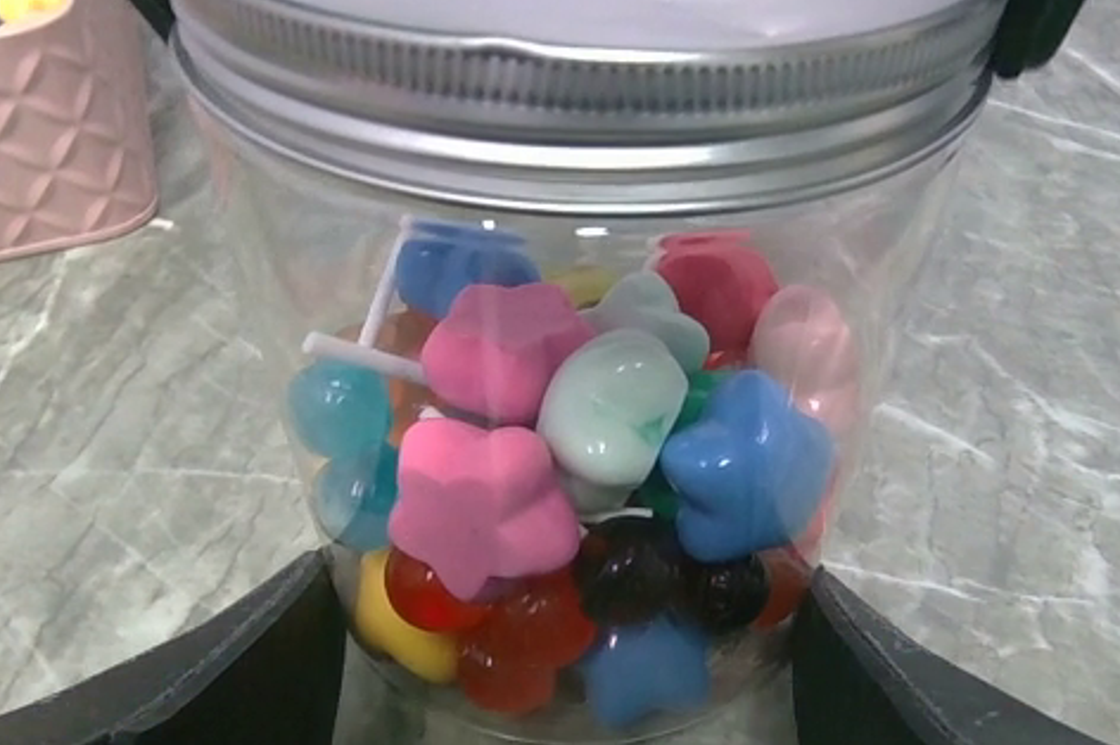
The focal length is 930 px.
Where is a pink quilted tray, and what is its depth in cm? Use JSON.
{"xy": [3, 141], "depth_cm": 20.1}
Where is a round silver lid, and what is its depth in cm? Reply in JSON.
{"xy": [471, 119], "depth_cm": 6.8}
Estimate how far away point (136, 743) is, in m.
0.080
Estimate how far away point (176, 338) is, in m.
0.201
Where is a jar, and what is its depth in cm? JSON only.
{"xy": [573, 295], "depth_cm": 8.4}
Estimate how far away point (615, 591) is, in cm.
11.2
